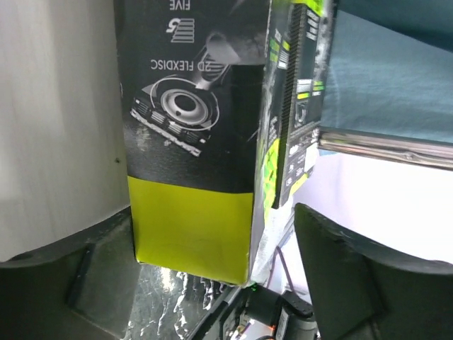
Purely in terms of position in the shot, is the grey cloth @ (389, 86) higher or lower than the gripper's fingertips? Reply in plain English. In the shot, the grey cloth @ (389, 86) appears higher than the gripper's fingertips.
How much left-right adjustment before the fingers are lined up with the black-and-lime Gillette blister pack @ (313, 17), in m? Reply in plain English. Seen from the wrist camera, the black-and-lime Gillette blister pack @ (313, 17) is offset from the fingertips by 0.059 m to the right.
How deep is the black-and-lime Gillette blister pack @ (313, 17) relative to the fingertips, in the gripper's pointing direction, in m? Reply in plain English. In the pointing direction, the distance still to close between the jaws and the black-and-lime Gillette blister pack @ (313, 17) is 0.117 m.
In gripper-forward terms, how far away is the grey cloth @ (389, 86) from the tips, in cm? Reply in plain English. Depth-wise, along the approach, the grey cloth @ (389, 86) lies in front of the fingers by 14.9 cm.
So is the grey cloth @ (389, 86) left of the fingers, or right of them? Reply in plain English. The side of the gripper that the grey cloth @ (389, 86) is on is the right.
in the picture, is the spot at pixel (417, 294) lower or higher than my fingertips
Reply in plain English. In the picture, the spot at pixel (417, 294) appears lower than the fingertips.
